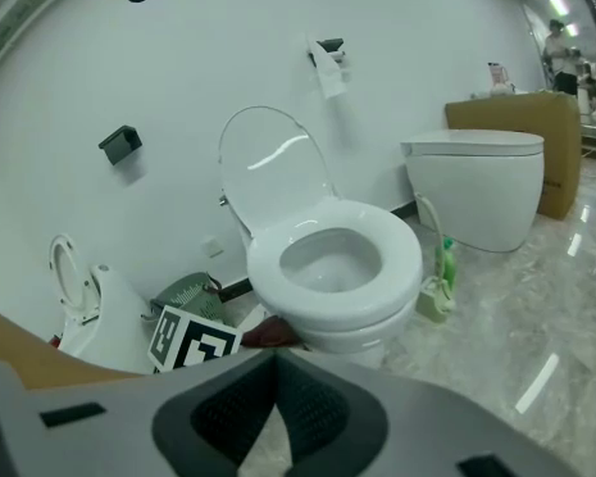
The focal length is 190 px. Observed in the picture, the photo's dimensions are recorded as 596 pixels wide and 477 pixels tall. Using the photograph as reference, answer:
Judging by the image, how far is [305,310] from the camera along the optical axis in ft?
0.84

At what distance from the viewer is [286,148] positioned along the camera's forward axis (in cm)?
64.0

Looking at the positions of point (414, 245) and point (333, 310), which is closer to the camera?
point (333, 310)

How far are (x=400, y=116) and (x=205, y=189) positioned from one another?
4.013 feet

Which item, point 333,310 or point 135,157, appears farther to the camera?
point 135,157

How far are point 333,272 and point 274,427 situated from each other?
0.52m

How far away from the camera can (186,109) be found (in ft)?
2.54

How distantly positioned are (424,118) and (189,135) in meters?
1.43

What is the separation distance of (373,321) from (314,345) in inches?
3.78

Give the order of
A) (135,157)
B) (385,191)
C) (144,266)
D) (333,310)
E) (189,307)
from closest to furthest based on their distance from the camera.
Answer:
(333,310)
(189,307)
(135,157)
(144,266)
(385,191)

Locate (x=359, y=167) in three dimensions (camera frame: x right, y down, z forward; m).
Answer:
(0.357, -0.411, 1.084)

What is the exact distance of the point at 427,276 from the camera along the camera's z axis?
769 millimetres

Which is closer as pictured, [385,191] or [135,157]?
[135,157]

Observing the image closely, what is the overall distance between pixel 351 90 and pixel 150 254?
1.46 m

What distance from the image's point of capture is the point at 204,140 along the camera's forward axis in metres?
0.84

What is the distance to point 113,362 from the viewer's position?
1.435ft

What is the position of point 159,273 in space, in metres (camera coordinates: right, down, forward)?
(-0.812, 0.198, 0.961)

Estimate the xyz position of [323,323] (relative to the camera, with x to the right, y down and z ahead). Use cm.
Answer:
(3.5, 11.2, 24.1)

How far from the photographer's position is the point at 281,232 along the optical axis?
575 millimetres

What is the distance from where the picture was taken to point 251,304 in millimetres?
1009

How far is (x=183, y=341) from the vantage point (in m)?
0.15

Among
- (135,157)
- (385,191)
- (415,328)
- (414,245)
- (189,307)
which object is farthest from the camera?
(385,191)

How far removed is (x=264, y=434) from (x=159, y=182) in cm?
114.8
